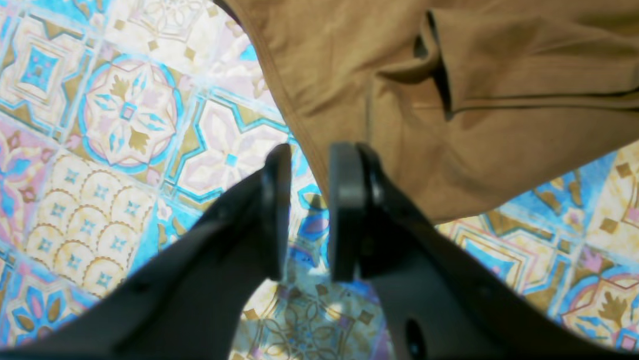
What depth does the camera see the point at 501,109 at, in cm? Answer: The camera is 18.8 centimeters from the point at 501,109.
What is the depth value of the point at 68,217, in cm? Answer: The point at 68,217 sits about 24.6 centimeters away.
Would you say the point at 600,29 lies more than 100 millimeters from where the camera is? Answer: yes
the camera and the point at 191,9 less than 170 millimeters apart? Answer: no
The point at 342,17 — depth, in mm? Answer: It's about 215 millimeters away.
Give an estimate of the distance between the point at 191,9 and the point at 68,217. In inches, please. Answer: About 7.3 inches.
